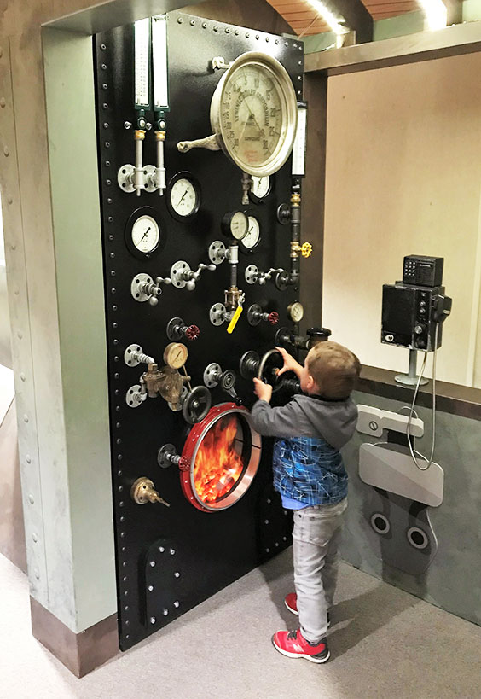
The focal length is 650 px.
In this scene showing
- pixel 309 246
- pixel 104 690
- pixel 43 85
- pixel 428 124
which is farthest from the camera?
pixel 428 124

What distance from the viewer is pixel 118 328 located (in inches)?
82.6

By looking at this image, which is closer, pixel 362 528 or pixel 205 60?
pixel 205 60

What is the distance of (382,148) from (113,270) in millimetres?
2730

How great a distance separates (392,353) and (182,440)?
2391 mm

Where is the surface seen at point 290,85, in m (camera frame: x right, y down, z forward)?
(0.18, -0.93, 2.29)

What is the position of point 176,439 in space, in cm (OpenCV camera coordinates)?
(-23, 32, 235)

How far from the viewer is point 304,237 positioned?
2936 mm

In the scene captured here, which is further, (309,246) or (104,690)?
(309,246)

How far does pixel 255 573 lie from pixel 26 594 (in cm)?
95

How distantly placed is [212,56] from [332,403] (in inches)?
48.7

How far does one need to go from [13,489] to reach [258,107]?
1873 millimetres

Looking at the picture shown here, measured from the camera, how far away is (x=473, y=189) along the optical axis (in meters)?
3.80

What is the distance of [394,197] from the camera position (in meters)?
4.20

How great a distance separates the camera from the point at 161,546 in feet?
7.79

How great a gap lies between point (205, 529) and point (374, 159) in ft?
9.10

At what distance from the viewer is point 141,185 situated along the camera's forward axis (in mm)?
2014

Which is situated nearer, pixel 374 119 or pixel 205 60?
pixel 205 60

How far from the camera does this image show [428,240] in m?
4.07

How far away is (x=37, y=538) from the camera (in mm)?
2271

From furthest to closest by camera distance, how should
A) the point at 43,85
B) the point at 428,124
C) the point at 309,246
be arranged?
the point at 428,124 → the point at 309,246 → the point at 43,85

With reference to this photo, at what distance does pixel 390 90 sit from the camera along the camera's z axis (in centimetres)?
407

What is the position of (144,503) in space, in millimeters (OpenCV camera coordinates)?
(-334, 535, 2268)
